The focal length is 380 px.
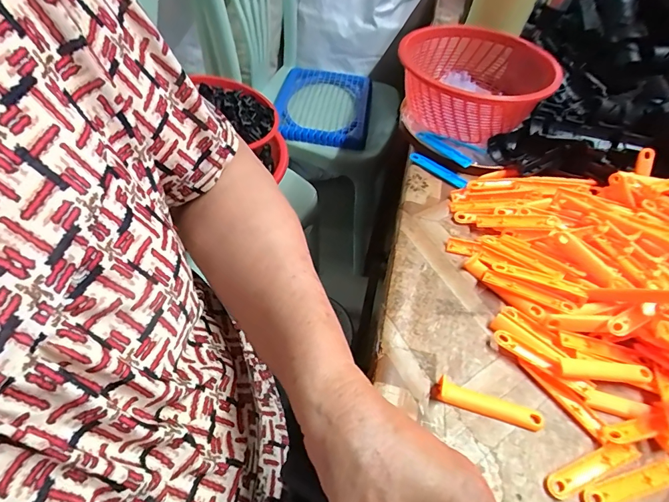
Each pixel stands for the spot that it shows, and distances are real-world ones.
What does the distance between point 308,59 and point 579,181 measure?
3.087 ft

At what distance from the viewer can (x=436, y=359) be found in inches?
11.82

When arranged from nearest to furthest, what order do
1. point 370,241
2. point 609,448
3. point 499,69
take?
point 609,448 → point 499,69 → point 370,241

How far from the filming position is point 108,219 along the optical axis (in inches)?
6.83

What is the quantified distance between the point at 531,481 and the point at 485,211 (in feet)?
0.780

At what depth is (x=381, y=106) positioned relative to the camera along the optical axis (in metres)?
1.390

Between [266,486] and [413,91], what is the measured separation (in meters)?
0.426

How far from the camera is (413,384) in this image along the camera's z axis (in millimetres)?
286

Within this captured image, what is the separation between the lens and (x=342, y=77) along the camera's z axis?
111.9 centimetres

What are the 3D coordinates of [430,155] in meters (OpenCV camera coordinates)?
(0.111, -0.110, 0.444)

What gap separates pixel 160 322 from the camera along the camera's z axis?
0.201 metres

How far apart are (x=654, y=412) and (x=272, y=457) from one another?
0.963 ft

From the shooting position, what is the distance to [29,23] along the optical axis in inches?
6.04

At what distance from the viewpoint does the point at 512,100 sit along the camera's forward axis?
15.66 inches

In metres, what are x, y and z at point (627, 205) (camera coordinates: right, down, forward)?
(0.296, -0.046, 0.389)

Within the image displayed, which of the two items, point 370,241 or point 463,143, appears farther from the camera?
point 370,241

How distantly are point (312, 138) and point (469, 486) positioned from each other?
34.18 inches

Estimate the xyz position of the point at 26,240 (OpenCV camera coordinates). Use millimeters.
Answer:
(-116, -4, 145)

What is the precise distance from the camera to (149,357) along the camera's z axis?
196 mm

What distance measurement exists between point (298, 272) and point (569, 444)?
22.4 cm

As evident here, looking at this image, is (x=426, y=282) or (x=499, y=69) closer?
(x=426, y=282)

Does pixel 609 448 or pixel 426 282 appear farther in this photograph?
pixel 426 282

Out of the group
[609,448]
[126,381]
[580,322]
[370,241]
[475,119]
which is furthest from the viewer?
[370,241]
